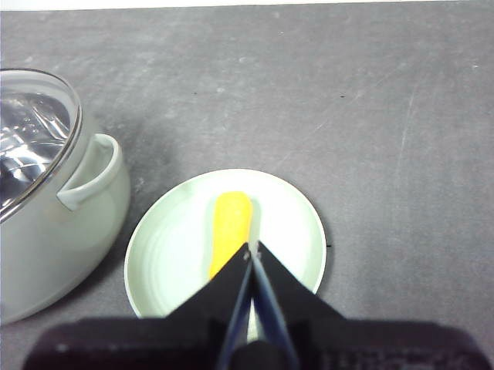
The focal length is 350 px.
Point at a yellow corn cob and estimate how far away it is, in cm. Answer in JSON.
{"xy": [234, 206], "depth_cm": 35.5}
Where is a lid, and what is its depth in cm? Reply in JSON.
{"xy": [40, 107], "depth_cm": 39.7}
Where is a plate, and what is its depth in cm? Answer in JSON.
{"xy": [168, 250], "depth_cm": 37.3}
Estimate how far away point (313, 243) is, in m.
0.348
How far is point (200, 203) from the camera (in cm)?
40.3
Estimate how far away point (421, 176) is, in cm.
40.0
